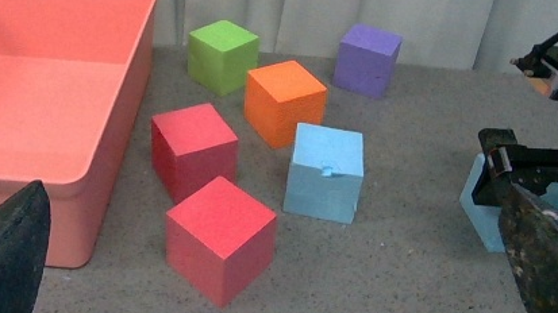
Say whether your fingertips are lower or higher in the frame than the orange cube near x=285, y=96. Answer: lower
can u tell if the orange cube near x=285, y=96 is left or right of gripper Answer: right
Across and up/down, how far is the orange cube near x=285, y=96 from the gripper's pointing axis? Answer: right 5.4 cm, down 19.2 cm
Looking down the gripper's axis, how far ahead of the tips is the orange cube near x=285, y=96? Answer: 38.4 cm
